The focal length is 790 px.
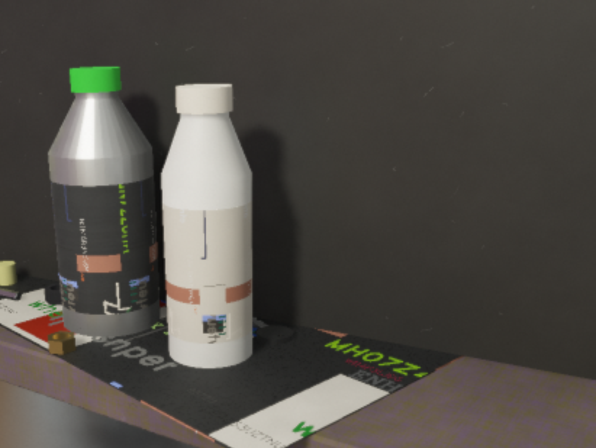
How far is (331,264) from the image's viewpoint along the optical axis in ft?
1.58

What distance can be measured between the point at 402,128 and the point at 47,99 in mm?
257

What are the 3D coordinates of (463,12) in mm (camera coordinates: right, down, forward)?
(82, -105, 421)

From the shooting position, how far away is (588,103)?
40.7cm

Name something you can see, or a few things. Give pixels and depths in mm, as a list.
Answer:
- bottle [105, 212]: 458 mm
- nut [61, 342]: 446 mm

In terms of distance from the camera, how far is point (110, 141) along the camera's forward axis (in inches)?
17.93

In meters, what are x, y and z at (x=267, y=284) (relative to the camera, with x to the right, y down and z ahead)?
(-0.020, 0.039, 0.505)

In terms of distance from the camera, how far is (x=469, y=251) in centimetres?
44.6

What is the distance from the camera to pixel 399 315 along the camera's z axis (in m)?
0.47

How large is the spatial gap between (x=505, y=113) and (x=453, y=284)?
0.316ft

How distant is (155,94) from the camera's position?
0.51 m

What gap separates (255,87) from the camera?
47.8 cm

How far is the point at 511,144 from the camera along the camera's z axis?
425 millimetres
